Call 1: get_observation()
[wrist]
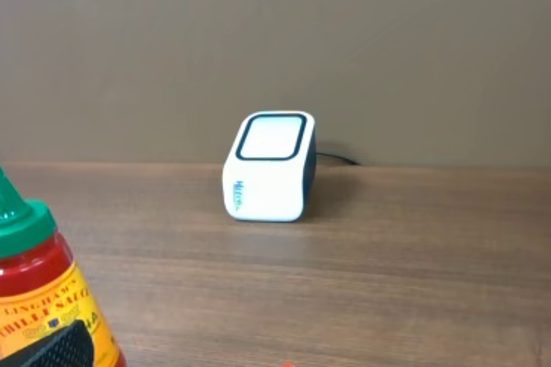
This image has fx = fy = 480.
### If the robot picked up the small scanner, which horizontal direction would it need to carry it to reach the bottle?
Left.

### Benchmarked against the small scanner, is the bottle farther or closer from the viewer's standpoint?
Closer.

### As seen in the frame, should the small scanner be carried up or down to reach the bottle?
Down.

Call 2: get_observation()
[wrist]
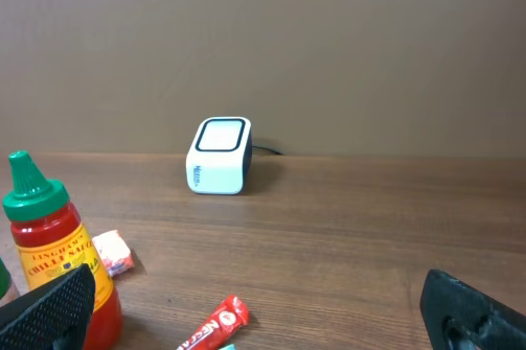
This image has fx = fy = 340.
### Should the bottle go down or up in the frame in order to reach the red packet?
Down.

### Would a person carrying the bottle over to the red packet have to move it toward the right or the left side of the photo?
Right.

